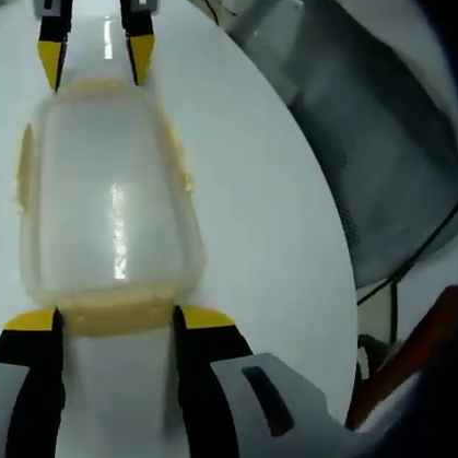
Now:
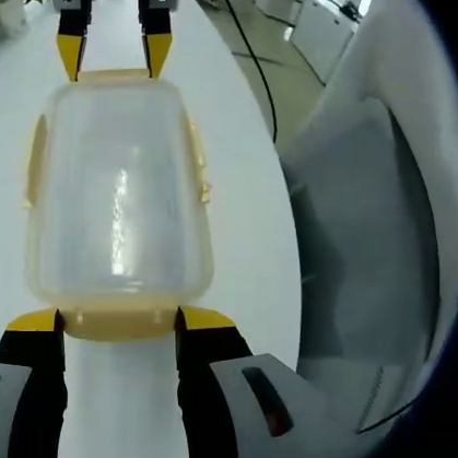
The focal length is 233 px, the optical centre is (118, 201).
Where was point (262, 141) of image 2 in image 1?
[208, 23]
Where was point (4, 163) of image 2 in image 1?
[11, 39]
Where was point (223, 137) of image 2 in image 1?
[176, 19]
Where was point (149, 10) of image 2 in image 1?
moved
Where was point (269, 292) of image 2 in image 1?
[240, 77]
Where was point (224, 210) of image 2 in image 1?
[183, 39]
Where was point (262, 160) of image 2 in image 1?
[209, 28]
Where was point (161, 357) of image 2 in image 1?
[154, 100]
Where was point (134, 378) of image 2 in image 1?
[130, 117]
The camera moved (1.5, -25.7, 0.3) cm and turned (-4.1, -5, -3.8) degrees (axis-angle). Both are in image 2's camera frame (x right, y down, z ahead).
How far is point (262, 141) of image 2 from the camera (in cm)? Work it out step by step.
Match in image 1: (208, 23)
Lens distortion: too large to triangulate
Estimated depth ≈ 27.2 cm
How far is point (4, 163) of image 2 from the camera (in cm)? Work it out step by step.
Match in image 1: (11, 39)
Lens distortion: too large to triangulate
Estimated depth ≈ 28.4 cm
